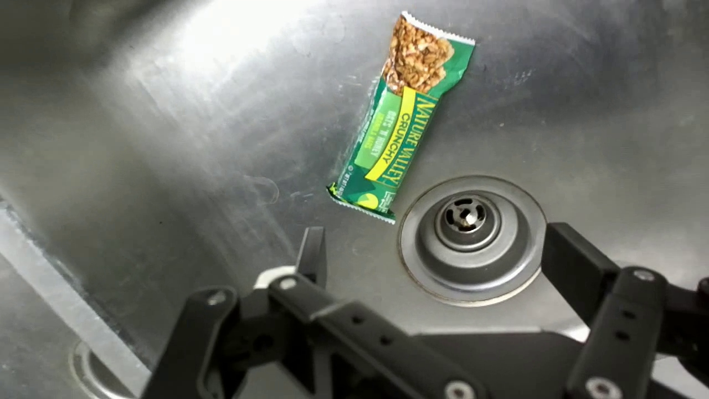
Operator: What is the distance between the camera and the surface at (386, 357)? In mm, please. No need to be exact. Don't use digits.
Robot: seventy-eight millimetres
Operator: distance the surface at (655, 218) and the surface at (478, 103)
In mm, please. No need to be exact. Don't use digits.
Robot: one hundred sixty millimetres
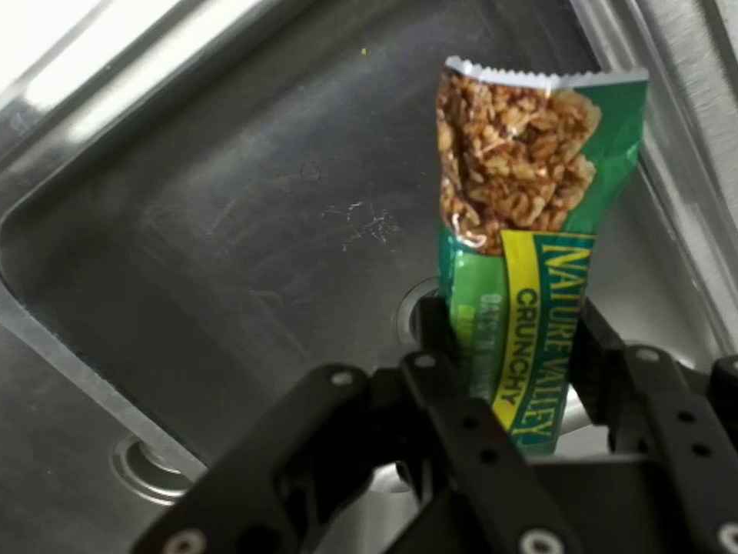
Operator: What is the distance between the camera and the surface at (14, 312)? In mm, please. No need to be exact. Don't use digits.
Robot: three hundred sixty-nine millimetres
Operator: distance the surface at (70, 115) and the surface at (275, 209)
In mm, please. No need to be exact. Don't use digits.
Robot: one hundred seventy-eight millimetres
